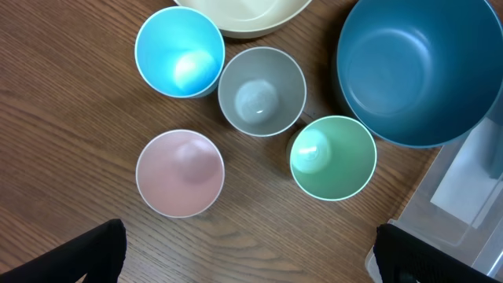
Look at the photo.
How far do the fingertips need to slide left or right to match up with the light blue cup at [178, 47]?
Should be 8.1 centimeters to the left.
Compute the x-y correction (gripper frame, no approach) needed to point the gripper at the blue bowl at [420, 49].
Move 20.2 centimeters to the right and 3.8 centimeters up.
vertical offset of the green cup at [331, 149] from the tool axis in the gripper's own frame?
The gripper's vertical error to the green cup at [331, 149], expressed in its own frame, is 7.0 centimeters down.
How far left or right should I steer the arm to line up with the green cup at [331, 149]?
Best guess: 9.4 centimeters to the right.
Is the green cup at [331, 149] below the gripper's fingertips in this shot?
No.
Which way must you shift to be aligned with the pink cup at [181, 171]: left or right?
Left, that's it.
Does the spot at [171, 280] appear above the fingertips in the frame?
No.
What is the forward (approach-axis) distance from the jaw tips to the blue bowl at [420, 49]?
Something like 25.4 centimeters.
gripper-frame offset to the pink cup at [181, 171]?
Using the gripper's own axes, the move from the fingertips to the pink cup at [181, 171] is 8.3 centimeters to the left, 8.7 centimeters down and 17.9 centimeters forward.
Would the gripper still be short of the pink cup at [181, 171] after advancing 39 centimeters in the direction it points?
no
